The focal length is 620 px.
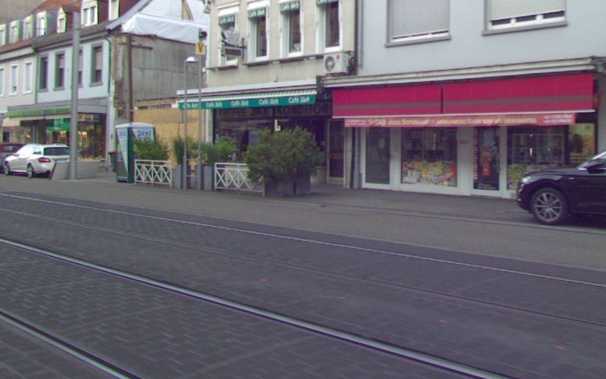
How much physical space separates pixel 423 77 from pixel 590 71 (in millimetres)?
4408

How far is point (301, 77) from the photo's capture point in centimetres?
2247

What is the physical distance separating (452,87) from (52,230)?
34.3ft

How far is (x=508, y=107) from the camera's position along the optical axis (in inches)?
594

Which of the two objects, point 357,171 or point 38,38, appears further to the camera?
point 38,38

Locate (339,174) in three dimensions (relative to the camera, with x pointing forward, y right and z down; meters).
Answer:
(23.65, 1.44, -0.58)

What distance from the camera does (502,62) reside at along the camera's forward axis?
54.8 ft

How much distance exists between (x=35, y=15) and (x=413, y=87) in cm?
3359

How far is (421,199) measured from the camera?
17364 millimetres

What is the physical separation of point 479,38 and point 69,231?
39.7 ft

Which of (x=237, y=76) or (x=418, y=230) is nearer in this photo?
(x=418, y=230)

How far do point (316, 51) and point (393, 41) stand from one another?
3.35 metres

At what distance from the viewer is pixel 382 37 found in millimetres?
19756

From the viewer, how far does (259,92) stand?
72.0ft

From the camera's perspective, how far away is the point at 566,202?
11641 mm

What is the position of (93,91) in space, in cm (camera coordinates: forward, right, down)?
(3421, -1128, -519)

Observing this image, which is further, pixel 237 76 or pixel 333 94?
pixel 237 76

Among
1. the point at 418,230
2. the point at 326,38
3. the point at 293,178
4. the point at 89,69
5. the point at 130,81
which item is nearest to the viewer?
the point at 418,230

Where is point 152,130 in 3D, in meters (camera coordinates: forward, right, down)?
(25.47, -6.01, -2.36)

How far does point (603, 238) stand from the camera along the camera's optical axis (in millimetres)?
10618

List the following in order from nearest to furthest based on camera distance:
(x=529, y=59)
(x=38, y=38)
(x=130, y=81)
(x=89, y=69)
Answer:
(x=529, y=59)
(x=130, y=81)
(x=89, y=69)
(x=38, y=38)

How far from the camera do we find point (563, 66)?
45.6 ft

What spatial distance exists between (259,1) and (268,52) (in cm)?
458
